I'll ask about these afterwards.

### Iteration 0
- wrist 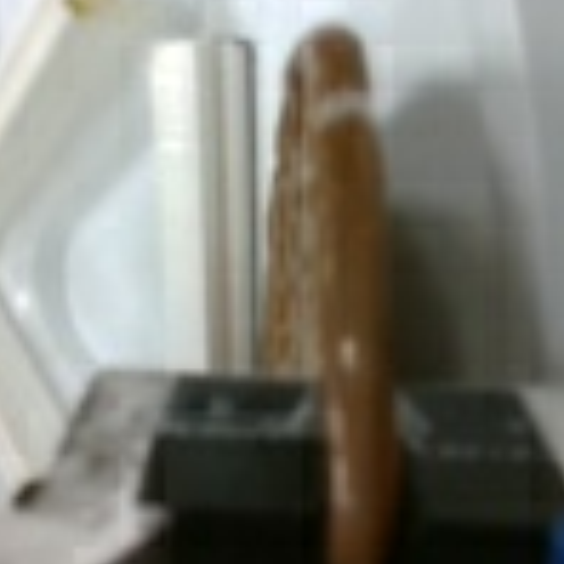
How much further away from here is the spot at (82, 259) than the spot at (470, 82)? around 71 millimeters
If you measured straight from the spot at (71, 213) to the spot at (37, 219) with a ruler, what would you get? around 7 millimeters

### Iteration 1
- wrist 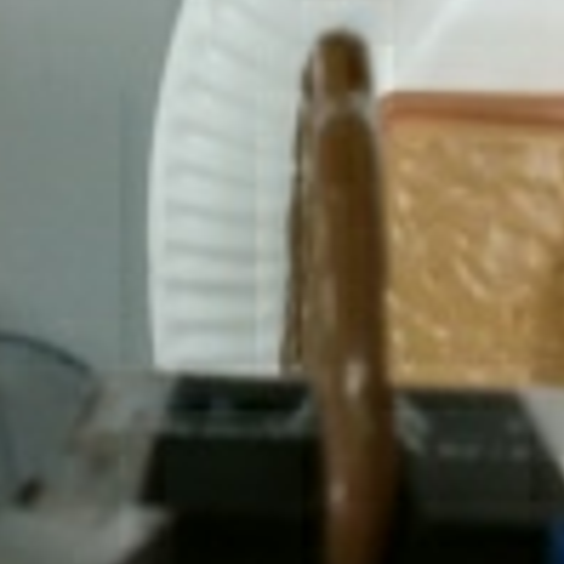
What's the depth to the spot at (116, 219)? around 240 millimeters
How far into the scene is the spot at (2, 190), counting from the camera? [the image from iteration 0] around 135 millimeters
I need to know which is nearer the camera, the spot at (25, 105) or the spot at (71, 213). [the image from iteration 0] the spot at (25, 105)
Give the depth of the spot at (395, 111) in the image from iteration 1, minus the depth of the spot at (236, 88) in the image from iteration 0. 44 millimeters
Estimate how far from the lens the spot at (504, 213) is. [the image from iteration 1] around 136 millimeters
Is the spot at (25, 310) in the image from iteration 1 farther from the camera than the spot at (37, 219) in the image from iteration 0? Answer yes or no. yes
